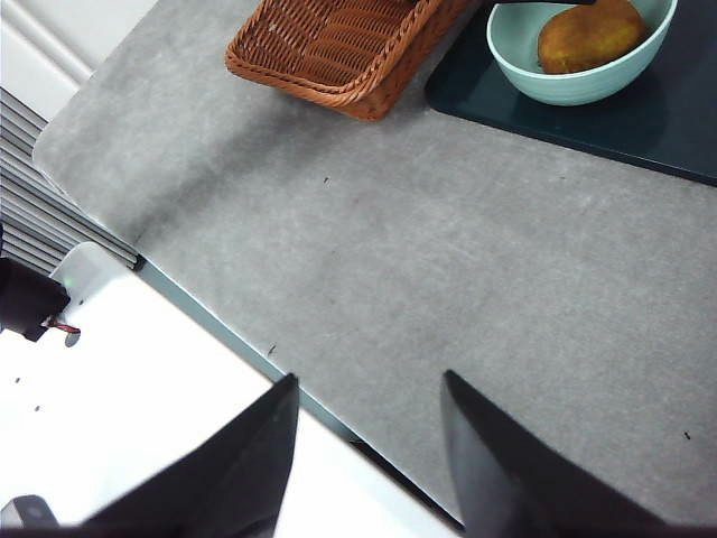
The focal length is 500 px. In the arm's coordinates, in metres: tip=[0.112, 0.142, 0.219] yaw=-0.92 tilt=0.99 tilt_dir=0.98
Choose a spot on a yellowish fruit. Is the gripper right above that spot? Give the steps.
Yellowish fruit: pixel (590, 34)
Going straight down, the gripper lands at: (526, 492)
Offset right in the picture ≈ 0.094 m
Offset up in the picture ≈ 0.274 m
Picture right, in the arm's axes = (cos(yaw), sin(yaw)) = (cos(-0.92), sin(-0.92)) = (0.606, -0.796)
Picture up, in the arm's axes = (-sin(yaw), cos(yaw)) = (0.796, 0.606)
Move = offset right × picture right + offset up × picture up = 0.094 × (0.606, -0.796) + 0.274 × (0.796, 0.606) = (0.275, 0.091) m
Goal = tip + move = (0.112, 0.142) + (0.275, 0.091) = (0.387, 0.233) m
Length of the move = √(0.275² + 0.091²) = 0.290 m
Lined up (within 0.02 m)? 0.290 ≥ 0.02, so no
